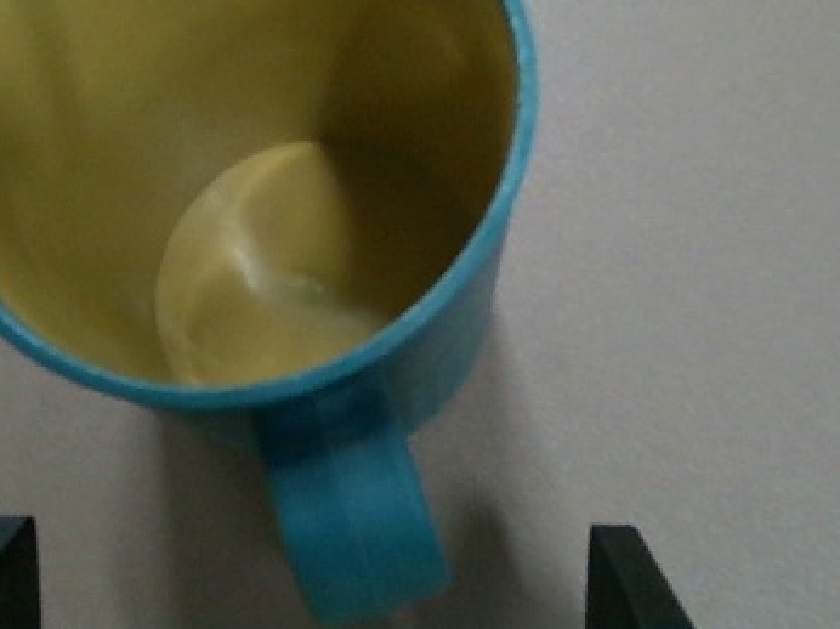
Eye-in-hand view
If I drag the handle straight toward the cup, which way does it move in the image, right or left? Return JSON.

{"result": "left"}

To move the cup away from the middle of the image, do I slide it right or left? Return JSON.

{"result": "left"}

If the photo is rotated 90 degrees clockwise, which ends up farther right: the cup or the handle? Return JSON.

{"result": "the cup"}

